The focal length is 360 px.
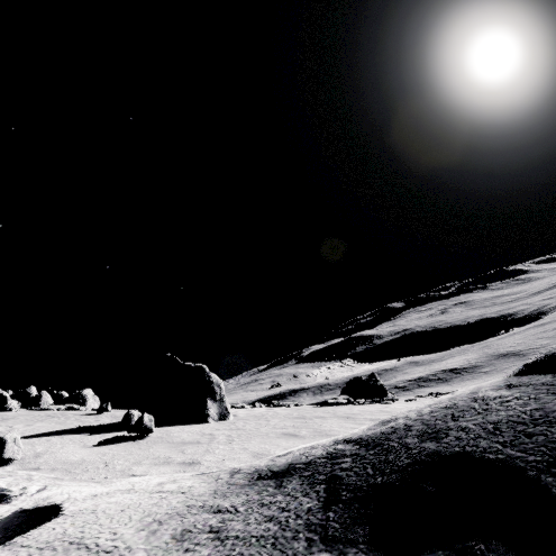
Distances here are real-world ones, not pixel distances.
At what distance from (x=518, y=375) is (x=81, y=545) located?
168 inches

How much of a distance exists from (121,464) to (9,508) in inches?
164

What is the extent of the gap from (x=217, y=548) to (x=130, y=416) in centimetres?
1009

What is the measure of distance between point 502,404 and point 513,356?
65567 millimetres

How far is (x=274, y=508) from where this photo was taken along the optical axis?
8.82ft

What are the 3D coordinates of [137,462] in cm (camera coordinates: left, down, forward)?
(283, 377, 714)

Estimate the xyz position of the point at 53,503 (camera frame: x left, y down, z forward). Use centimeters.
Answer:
(200, 204, 316)

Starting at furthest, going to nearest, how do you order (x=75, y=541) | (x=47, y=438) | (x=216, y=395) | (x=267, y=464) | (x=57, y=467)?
(x=216, y=395) > (x=47, y=438) > (x=57, y=467) > (x=267, y=464) > (x=75, y=541)

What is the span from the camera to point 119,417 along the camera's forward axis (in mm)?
15542

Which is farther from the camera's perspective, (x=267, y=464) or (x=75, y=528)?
(x=267, y=464)

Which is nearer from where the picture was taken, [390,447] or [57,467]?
[390,447]

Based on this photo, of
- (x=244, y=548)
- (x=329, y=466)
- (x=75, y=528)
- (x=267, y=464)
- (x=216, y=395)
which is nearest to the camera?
(x=244, y=548)

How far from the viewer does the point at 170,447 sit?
332 inches

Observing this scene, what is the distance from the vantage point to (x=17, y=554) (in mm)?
2288

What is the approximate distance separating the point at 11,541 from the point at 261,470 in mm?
1950

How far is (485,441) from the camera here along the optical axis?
2.61 meters

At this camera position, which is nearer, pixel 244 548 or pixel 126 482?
pixel 244 548

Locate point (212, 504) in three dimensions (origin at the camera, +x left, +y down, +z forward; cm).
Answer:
(55, 194, 295)

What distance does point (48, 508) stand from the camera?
307cm

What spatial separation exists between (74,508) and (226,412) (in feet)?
36.8

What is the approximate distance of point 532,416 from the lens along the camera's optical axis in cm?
274

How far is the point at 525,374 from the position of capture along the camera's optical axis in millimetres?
3697

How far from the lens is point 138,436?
9996 millimetres
